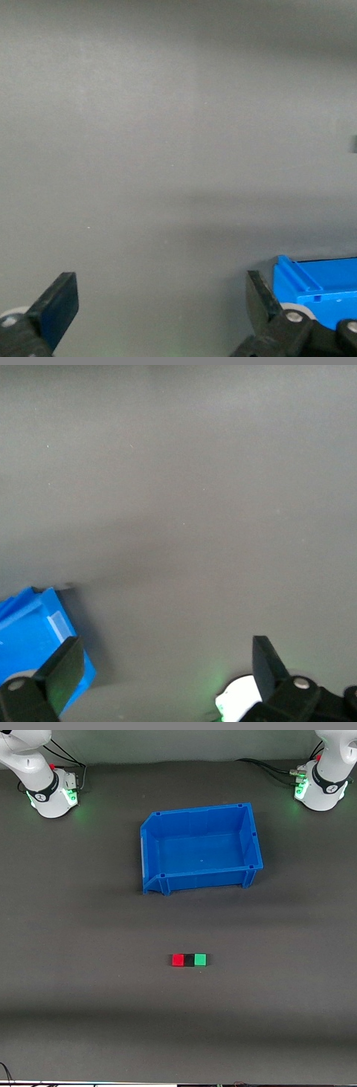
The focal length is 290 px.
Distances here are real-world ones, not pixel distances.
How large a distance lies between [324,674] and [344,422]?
602mm

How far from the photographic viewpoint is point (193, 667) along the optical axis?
0.725 metres

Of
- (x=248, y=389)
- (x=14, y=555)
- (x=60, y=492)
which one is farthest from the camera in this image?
(x=14, y=555)

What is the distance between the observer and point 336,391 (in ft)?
1.605

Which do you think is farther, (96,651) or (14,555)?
(96,651)

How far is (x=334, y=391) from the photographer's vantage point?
48.9 centimetres

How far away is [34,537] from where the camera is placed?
59.6cm

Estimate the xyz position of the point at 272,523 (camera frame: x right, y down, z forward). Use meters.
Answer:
(0.188, -0.040, 0.579)

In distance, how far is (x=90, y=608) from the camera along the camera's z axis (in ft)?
2.164

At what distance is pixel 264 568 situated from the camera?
618mm

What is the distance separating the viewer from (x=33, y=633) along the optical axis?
2.221 feet

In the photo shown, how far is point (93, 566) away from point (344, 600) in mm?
568

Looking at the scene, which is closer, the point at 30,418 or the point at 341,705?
the point at 341,705

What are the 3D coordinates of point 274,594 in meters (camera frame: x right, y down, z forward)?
(0.216, 0.114, 0.642)

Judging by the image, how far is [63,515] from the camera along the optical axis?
57.7cm

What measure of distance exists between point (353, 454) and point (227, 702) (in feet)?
2.049

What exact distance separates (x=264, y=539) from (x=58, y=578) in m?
0.450

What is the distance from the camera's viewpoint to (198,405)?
0.500 m

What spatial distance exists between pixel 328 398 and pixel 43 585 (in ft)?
2.207

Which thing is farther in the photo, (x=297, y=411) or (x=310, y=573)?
(x=310, y=573)

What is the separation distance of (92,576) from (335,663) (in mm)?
637

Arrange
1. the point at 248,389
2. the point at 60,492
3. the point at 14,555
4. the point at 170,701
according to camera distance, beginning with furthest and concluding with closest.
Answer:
the point at 170,701 > the point at 14,555 > the point at 60,492 > the point at 248,389

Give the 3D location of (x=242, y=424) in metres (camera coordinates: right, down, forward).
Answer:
(0.113, -0.211, 0.511)
